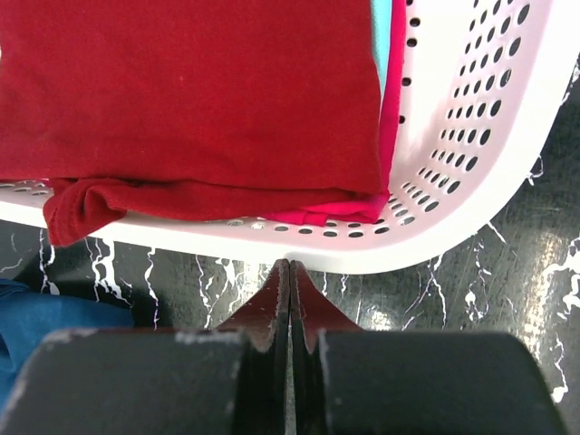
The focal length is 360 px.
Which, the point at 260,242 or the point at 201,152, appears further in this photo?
the point at 201,152

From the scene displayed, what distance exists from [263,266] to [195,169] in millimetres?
91

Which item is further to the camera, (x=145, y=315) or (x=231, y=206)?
(x=145, y=315)

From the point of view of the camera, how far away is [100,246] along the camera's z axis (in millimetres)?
273

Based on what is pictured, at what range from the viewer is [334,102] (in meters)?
0.17

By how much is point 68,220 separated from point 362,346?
0.17m

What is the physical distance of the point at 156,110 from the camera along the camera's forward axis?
193 mm

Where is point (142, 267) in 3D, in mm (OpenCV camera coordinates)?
(-114, 35, 268)

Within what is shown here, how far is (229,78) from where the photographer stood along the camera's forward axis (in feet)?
0.60

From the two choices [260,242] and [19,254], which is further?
[19,254]

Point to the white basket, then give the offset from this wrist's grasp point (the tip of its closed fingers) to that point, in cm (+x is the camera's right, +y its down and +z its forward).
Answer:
(471, 163), offset (7.4, -4.3, -0.5)

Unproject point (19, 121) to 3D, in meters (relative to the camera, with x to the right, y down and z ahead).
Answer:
(-0.160, -0.058, 0.205)

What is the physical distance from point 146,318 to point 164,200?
0.14 m

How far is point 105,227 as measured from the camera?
0.17 meters

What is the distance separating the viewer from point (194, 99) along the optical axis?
0.19m

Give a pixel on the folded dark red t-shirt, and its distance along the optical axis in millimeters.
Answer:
(181, 91), 189 millimeters

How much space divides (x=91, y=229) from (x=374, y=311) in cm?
17.4

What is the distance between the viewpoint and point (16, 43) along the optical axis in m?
0.21

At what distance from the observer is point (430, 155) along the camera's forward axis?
187 mm
